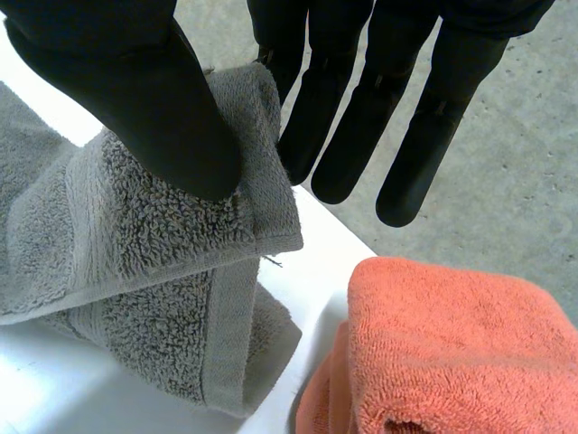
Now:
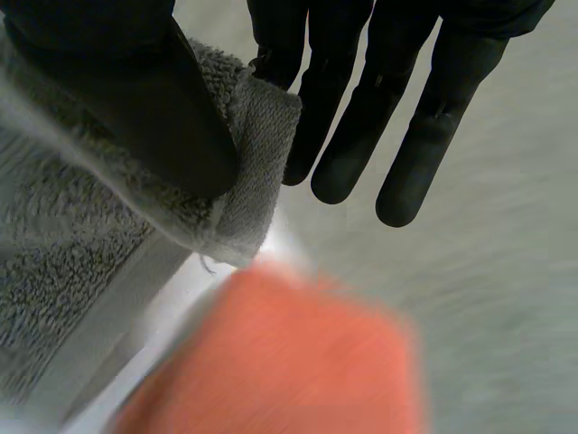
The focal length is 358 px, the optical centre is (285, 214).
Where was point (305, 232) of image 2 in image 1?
[406, 227]
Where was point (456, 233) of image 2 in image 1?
[569, 185]
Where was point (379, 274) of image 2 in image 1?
[495, 249]
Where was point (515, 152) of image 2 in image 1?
out of view
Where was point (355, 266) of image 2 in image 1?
[467, 248]
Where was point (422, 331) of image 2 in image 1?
[563, 300]
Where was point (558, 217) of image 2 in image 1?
out of view
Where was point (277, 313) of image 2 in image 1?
[421, 275]
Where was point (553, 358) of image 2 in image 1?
out of view
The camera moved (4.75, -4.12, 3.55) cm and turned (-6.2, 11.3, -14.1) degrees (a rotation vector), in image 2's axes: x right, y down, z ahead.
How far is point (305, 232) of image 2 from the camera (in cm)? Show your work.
In image 1: (406, 227)
Lens distortion: small
Corrected for the turn = (406, 227) rotated by (6.2, -11.3, 14.1) degrees = (330, 208)
Parallax in x = 330 - 305 = 25 px
Pixels from centre = 330 - 285 = 45 px
Depth = (focal length · move right - pixels from centre · move ahead) / parallax = (358 · 4.75 - 45 · 3.55) / 25 = (1700.5 - 159.75) / 25 = 1540.75 / 25 = 61.6 cm
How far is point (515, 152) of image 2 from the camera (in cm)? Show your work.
In image 1: out of view, so can't triangulate
Depth by eye ≈ 50.1 cm
